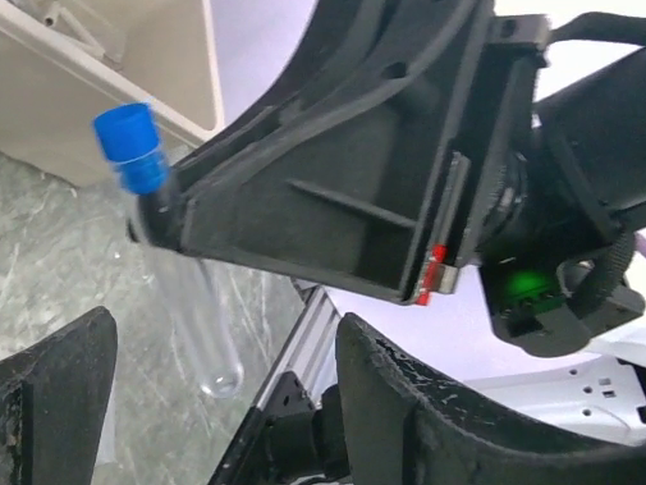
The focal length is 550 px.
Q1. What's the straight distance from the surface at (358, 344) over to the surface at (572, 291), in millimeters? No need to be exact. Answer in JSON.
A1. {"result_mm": 187}

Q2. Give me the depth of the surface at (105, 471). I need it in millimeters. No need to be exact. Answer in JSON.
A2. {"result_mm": 391}

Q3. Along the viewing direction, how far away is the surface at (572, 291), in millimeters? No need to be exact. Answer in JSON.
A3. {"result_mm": 273}

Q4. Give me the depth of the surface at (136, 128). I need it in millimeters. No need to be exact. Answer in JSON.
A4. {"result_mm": 108}

